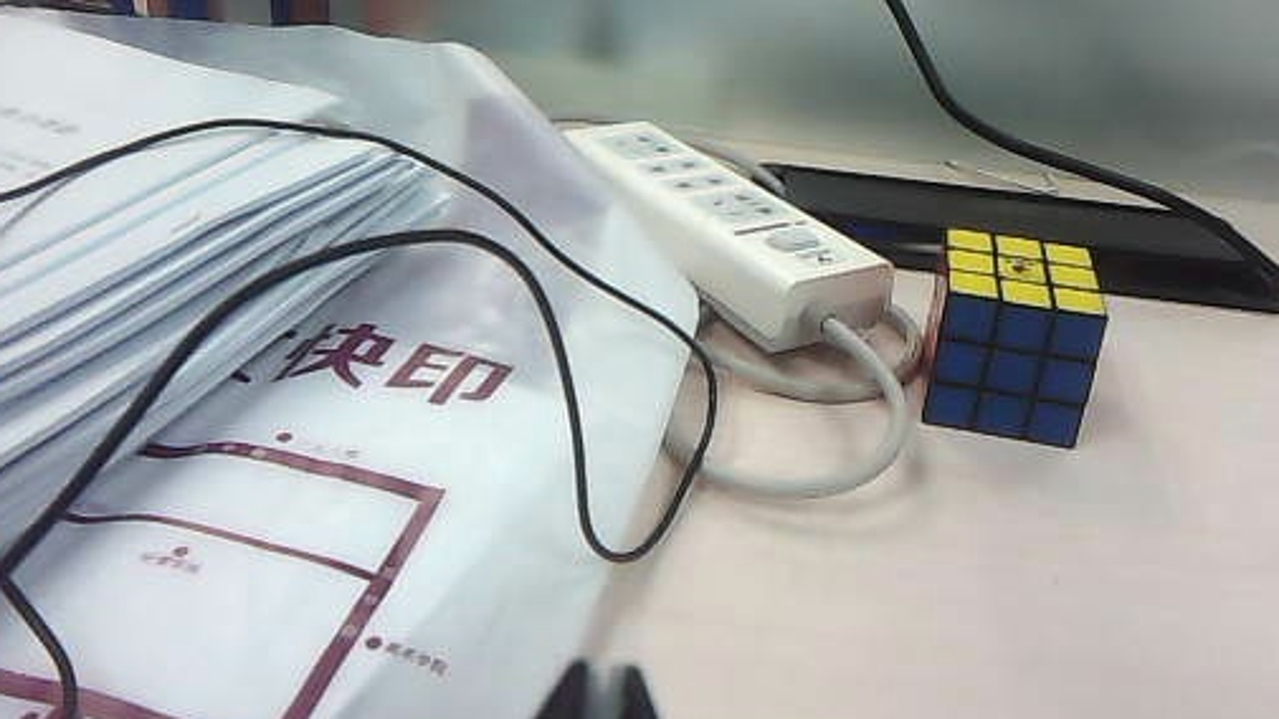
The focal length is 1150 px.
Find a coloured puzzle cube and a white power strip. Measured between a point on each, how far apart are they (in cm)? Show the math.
Coloured puzzle cube: pixel (1024, 310), depth ≈ 41.2 cm
White power strip: pixel (771, 269), depth ≈ 45.0 cm
Offset in the image plane ≈ 9.0 cm
Depth offset = 45.0 − 41.2 = 3.8 cm
Total distance = √(offset in the image plane² + depth offset²) = √(9.0² + 3.8²) = 9.8 cm
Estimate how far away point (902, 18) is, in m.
0.59
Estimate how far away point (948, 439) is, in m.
0.43
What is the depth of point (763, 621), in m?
0.34
